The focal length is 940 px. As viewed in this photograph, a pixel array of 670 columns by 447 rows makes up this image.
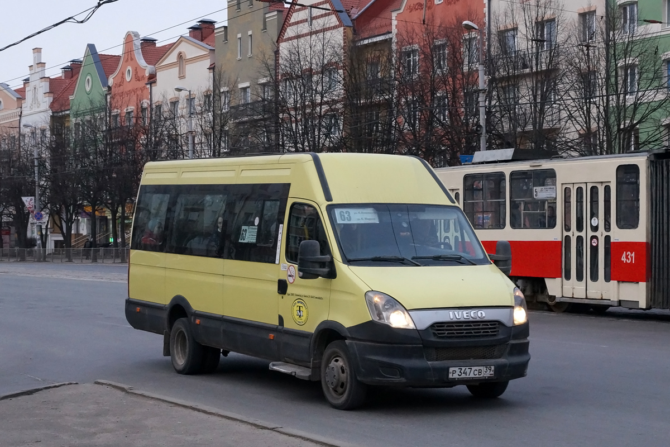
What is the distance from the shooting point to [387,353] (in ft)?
26.9

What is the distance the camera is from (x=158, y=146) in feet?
177

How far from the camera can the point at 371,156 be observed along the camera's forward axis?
9648mm

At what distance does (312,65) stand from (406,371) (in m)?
34.9

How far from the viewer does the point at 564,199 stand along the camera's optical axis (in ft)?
63.6

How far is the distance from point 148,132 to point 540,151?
37.3 metres

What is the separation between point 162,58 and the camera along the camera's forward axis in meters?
64.5

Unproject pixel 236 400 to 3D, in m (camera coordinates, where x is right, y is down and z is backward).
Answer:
(-0.99, 1.78, -9.42)

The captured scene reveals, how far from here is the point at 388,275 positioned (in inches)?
334

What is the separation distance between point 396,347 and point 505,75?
89.3 ft

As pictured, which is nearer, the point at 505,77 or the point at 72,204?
the point at 505,77

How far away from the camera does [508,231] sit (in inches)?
813

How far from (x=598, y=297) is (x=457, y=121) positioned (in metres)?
17.4

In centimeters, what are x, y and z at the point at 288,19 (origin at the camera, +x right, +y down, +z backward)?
(-250, -1105, -5103)

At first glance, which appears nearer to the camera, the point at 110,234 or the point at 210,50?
the point at 210,50

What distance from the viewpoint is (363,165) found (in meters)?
9.55

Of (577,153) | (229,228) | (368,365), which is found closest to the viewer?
(368,365)

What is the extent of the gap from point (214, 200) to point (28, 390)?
2.90 metres

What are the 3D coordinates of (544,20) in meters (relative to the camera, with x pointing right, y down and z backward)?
(7.59, -7.36, -34.09)

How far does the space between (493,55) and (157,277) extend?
2488cm

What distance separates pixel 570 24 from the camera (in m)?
33.9

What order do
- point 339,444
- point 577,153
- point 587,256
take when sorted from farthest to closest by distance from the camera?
point 577,153 → point 587,256 → point 339,444

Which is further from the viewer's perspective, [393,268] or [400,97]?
[400,97]
